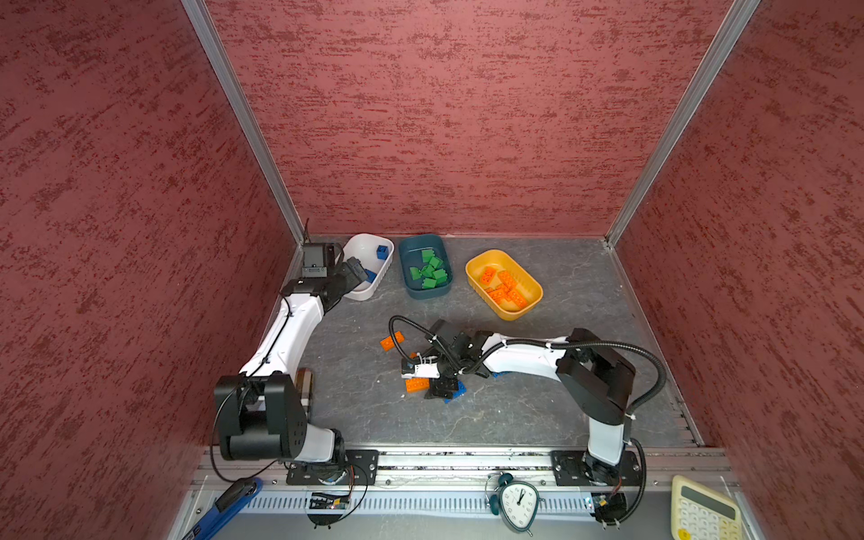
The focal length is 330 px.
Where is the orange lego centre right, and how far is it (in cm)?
(500, 297), 104.5 cm
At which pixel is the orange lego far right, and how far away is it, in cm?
(510, 282), 108.0 cm
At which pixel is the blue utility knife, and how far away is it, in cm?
(236, 497), 68.2 cm
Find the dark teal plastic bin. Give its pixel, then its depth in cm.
(428, 273), 110.4 cm
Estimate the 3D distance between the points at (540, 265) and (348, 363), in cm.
71.5
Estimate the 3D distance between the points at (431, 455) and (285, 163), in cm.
95.5
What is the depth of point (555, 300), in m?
1.06
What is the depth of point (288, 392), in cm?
43.5
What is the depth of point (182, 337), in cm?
71.1
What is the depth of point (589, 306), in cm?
104.9
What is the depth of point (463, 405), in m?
0.86
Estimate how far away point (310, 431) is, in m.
0.57
